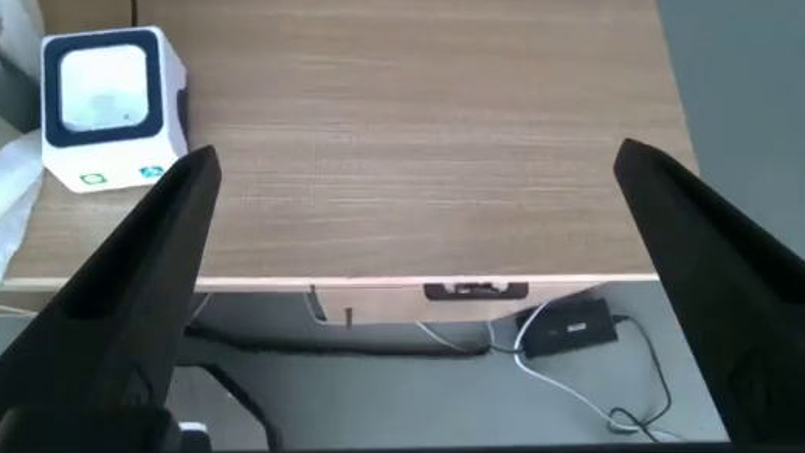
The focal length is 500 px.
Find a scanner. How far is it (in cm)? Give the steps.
Pixel: (110, 106)
Edge pixels: (110, 29), (117, 187)
Apparent span = sqrt((117 - 110)**2 + (187 - 29)**2) = 158 px
Real span ~ 12.5 cm
Depth = focal length * real span / apparent span = 500 * 12.5 / 158 = 39.6 cm
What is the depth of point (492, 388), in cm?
107.5
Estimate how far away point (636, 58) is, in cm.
51.4
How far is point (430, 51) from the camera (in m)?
0.49
